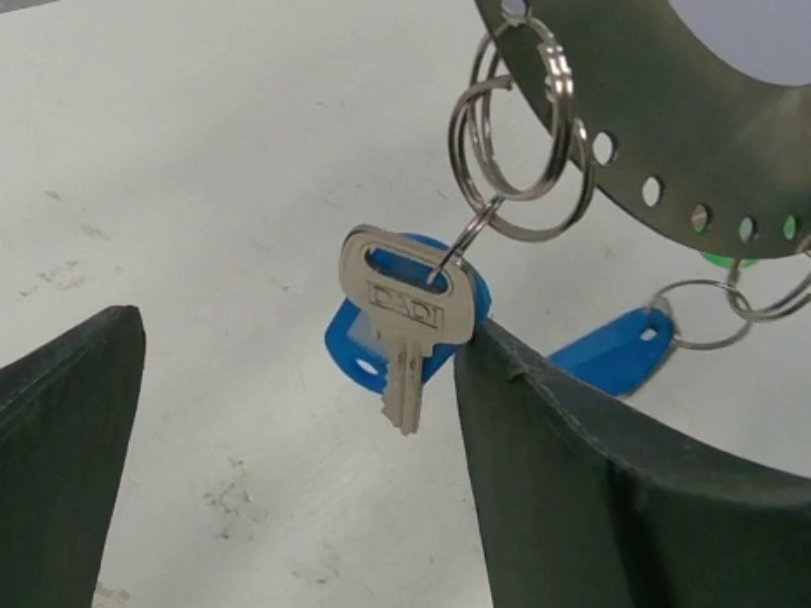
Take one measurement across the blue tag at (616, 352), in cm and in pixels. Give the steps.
Real span ≈ 4.1 cm
Opposite edges: (603, 327), (637, 388)
Span in the image = √((637 − 603)² + (388 − 327)²) = 70 px
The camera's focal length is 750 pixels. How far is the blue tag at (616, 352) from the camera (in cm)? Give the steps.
Distance from the camera = focal length × real span / span in the image = 750 × 4.1 / 70 = 43.9 cm
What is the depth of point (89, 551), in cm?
11.6
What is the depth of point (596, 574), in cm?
6.9
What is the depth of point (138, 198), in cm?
43.7
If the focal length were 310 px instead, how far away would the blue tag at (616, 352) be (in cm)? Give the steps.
Distance from the camera = focal length × real span / span in the image = 310 × 4.1 / 70 = 18.2 cm
